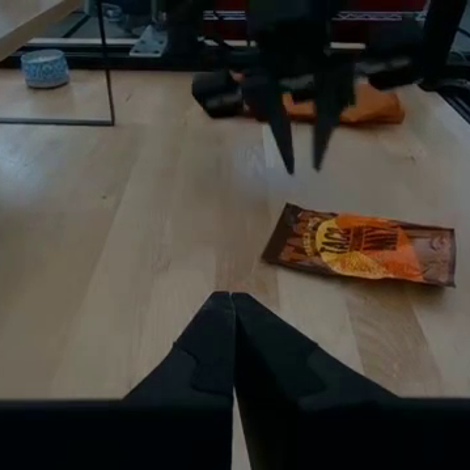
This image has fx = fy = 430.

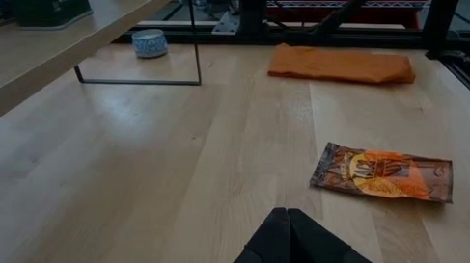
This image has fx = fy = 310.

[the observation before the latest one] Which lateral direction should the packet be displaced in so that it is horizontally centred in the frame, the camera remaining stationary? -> left
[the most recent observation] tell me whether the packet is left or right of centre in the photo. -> right
